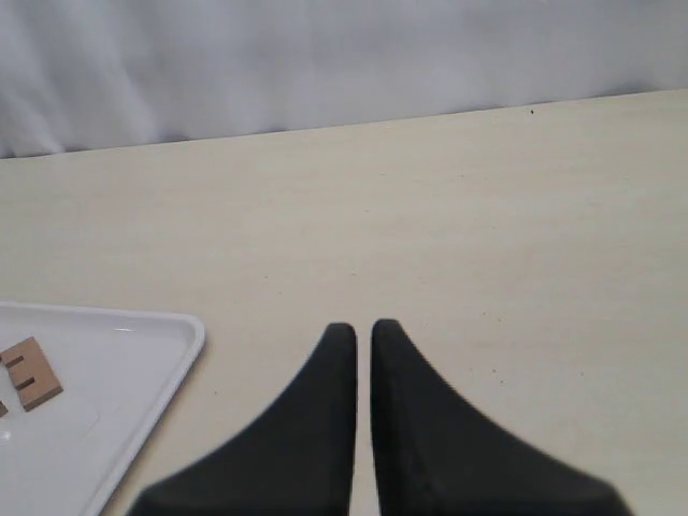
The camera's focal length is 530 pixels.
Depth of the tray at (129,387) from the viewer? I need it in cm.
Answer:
37.3 cm
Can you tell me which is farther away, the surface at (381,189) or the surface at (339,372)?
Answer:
the surface at (381,189)
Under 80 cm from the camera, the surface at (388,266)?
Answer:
yes
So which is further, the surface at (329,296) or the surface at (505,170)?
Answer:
the surface at (505,170)
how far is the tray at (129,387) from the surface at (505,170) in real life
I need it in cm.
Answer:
39.7 cm
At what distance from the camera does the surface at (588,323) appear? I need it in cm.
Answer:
35.9 cm
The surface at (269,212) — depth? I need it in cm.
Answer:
54.1 cm
